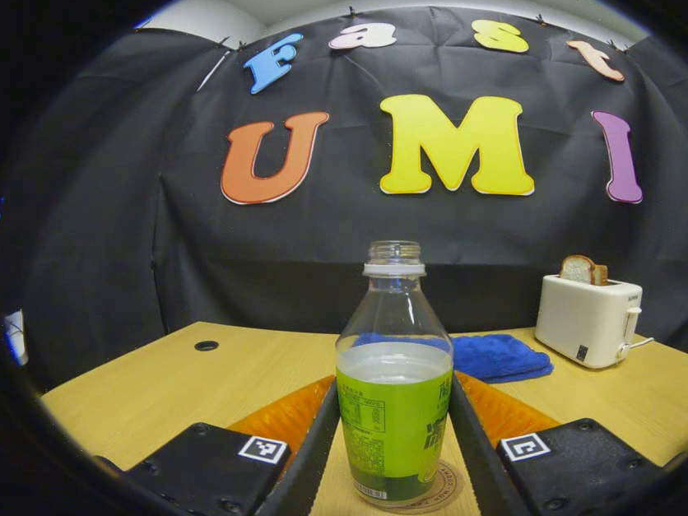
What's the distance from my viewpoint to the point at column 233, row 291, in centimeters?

59

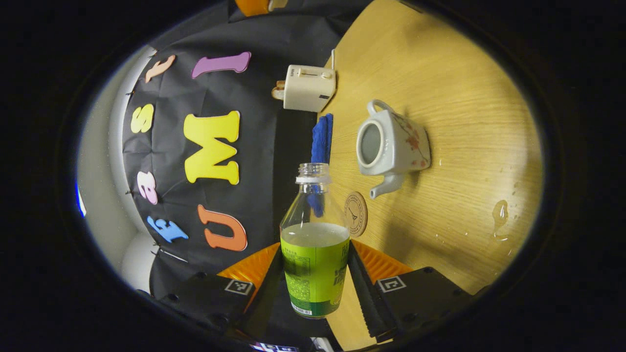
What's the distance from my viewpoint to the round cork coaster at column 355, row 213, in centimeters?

25

